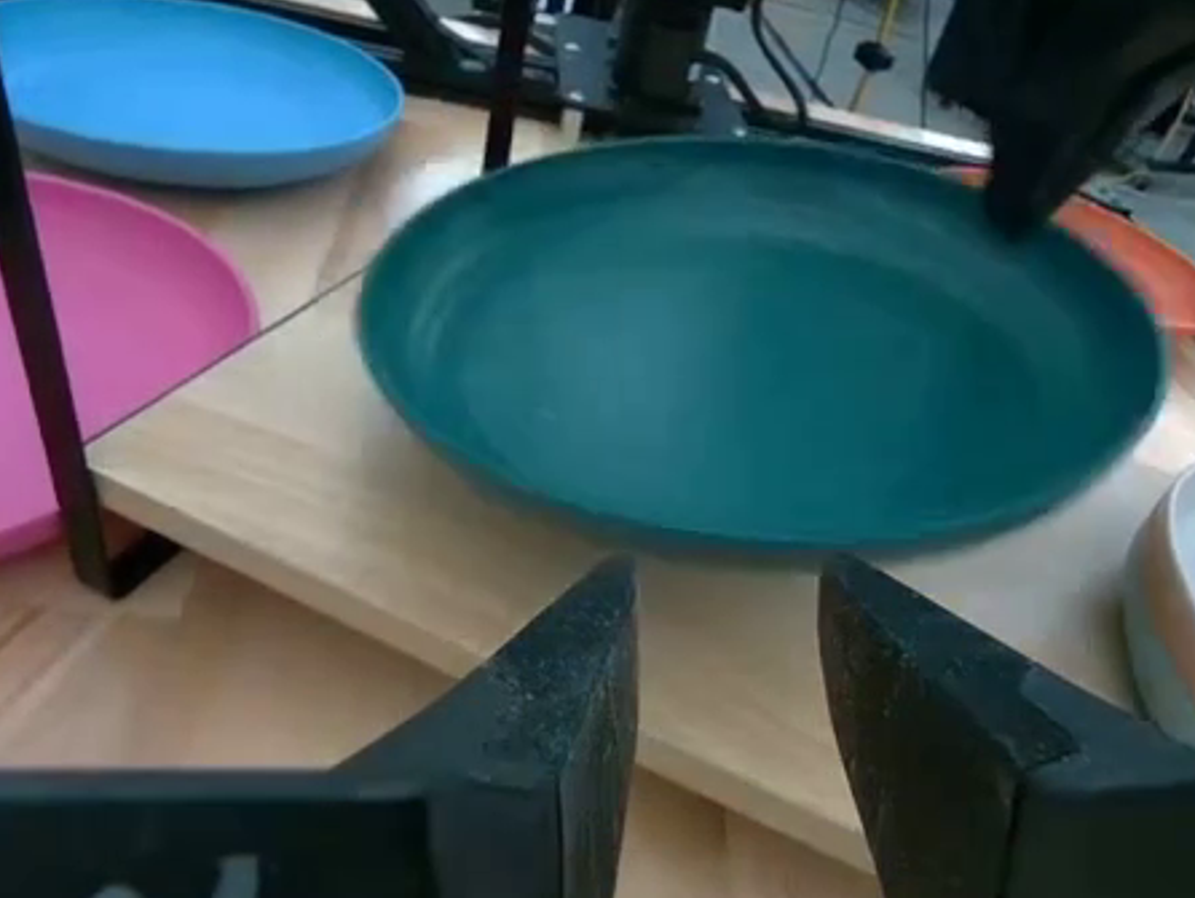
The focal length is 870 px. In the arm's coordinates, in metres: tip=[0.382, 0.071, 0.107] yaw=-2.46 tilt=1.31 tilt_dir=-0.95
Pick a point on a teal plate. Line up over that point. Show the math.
Teal plate: at (719, 336)
Where the gripper would land: below the picture
Error right in the picture ≈ 0.022 m
Error up in the picture ≈ 0.164 m
Picture right, in the arm's axes = (cos(yaw), sin(yaw)) = (cos(-2.46), sin(-2.46)) = (-0.777, -0.630)
Picture up, in the arm's axes = (-sin(yaw), cos(yaw)) = (0.630, -0.777)
Move = error right × picture right + error up × picture up = 0.022 × (-0.777, -0.630) + 0.164 × (0.630, -0.777) = (0.086, -0.141) m
New position = tip + move = (0.382, 0.071) + (0.086, -0.141) = (0.468, -0.070) m
Length of the move = √(0.086² + (-0.141)²) = 0.165 m
Already lined up (within 0.02 m)? 0.165 ≥ 0.02, so no
